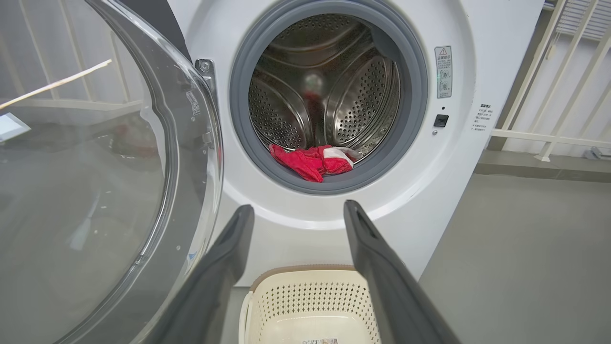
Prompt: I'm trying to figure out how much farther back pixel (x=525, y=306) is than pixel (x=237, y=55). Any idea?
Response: The additional distance from the camera to pixel (x=525, y=306), beyond pixel (x=237, y=55), is 9.2 inches.

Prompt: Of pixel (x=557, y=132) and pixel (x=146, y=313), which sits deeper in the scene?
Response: Of pixel (x=557, y=132) and pixel (x=146, y=313), the one sitting further away is pixel (x=557, y=132).

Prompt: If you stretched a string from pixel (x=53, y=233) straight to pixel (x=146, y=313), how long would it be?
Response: The segment joining pixel (x=53, y=233) and pixel (x=146, y=313) has a length of 6.1 inches.

